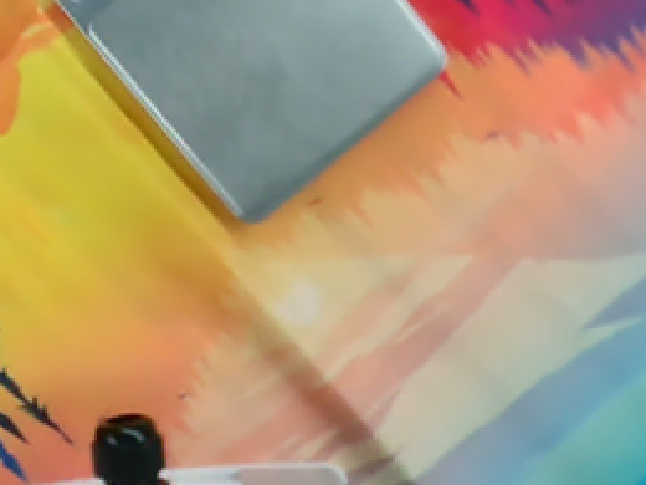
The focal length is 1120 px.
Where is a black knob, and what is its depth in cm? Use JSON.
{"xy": [130, 448], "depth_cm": 39.0}
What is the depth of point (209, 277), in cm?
47.2
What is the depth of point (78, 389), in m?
0.47
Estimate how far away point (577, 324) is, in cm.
48.6
